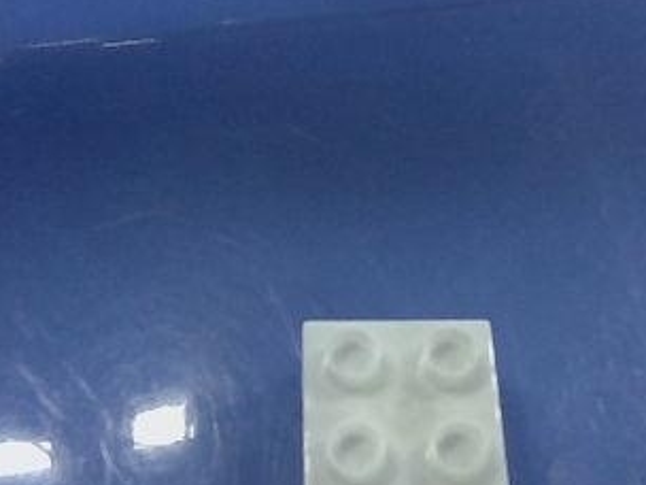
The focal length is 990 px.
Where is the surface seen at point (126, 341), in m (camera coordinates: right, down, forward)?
(-0.037, 0.019, 0.186)

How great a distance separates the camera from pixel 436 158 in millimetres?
209

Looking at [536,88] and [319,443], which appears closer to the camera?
[319,443]

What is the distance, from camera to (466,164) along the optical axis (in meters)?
0.21

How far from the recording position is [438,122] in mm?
214

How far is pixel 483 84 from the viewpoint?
220 millimetres

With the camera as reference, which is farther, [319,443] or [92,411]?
[92,411]

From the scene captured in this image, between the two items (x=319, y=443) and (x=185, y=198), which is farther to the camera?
(x=185, y=198)

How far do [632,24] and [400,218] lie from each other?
0.251 feet

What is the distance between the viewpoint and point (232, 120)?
21.3 cm

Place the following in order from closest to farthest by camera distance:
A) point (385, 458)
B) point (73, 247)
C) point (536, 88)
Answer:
point (385, 458)
point (73, 247)
point (536, 88)

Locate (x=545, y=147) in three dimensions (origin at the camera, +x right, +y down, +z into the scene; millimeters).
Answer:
(47, -20, 211)

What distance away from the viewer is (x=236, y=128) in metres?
0.21

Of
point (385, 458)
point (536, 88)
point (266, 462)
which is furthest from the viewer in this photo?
point (536, 88)

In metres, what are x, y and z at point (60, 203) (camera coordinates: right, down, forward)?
(-0.053, -0.008, 0.202)

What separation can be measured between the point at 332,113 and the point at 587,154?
5.5 centimetres

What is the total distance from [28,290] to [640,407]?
0.12m

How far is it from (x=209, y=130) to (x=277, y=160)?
0.054ft

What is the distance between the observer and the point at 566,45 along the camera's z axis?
0.23 m

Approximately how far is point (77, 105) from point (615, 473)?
13.3cm

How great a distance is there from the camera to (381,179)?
20.6 centimetres

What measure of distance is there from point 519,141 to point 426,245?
0.03 m

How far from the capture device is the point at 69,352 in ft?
0.61
